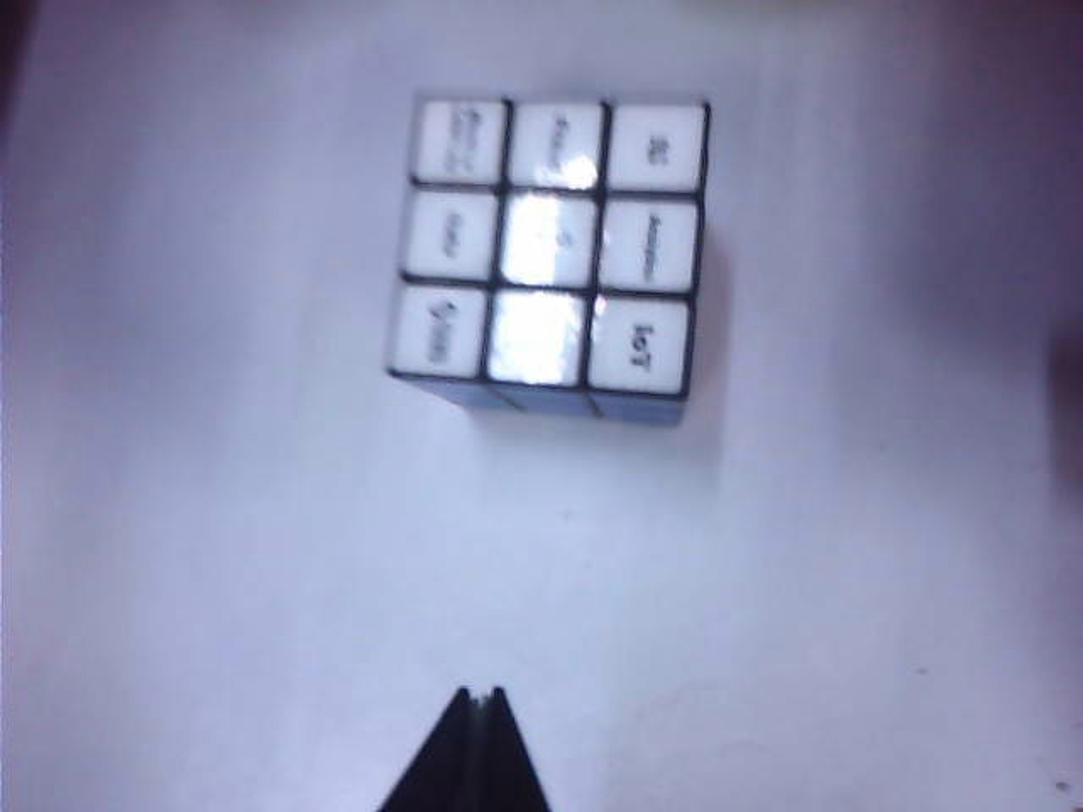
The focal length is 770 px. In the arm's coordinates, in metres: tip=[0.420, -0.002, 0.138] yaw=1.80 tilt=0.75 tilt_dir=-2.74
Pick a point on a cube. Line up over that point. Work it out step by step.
Cube: pixel (554, 224)
Spot straight below the gripper: (581, 629)
Error right in the image ≈ 0.001 m
Error up in the image ≈ 0.080 m
Image right, in the arm's axes = (cos(yaw), sin(yaw)) = (cos(1.80), sin(1.80)) = (-0.227, 0.974)
Image up, in the arm's axes = (-sin(yaw), cos(yaw)) = (-0.974, -0.227)
Move = error right · image right + error up · image up = 0.001 · (-0.227, 0.974) + 0.080 · (-0.974, -0.227) = (-0.078, -0.017) m
Goal = tip + move = (0.420, -0.002) + (-0.078, -0.017) = (0.342, -0.019) m
Distance to move = √((-0.078)² + (-0.017)²) = 0.080 m
Lined up already (within 0.02 m)? 0.080 ≥ 0.02, so no
